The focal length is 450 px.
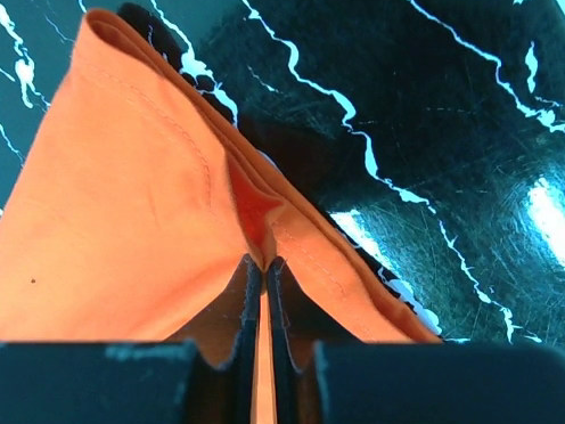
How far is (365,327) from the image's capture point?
0.562 ft

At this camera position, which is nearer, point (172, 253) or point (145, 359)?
point (145, 359)

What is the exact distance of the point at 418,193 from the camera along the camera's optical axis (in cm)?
14.4

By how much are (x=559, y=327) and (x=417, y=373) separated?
146 mm

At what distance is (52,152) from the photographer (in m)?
0.196

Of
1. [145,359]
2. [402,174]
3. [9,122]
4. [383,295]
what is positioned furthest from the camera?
[9,122]

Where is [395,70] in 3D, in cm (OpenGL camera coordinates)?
(3.2, 4.1, -12.8)

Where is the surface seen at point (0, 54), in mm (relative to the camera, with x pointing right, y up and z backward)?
(-117, 65, -178)

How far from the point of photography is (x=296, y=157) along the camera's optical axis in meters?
0.153

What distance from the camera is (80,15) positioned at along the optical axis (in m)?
0.156

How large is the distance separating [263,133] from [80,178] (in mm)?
99

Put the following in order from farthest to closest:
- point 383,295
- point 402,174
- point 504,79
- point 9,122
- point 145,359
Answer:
point 9,122 → point 383,295 → point 402,174 → point 504,79 → point 145,359

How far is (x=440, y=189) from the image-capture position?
141 millimetres

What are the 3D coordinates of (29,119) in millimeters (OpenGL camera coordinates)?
(-111, 41, -191)

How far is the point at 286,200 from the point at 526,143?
3.01 inches

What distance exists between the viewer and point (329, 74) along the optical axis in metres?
0.135

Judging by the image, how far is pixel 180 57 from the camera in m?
0.150

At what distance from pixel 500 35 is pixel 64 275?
239 mm

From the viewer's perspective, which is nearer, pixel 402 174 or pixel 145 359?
pixel 145 359

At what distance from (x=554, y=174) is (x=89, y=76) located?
0.520 feet

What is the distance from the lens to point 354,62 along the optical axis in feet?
0.429

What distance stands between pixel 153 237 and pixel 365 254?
9.7 centimetres

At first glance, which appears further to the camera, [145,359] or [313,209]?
[313,209]
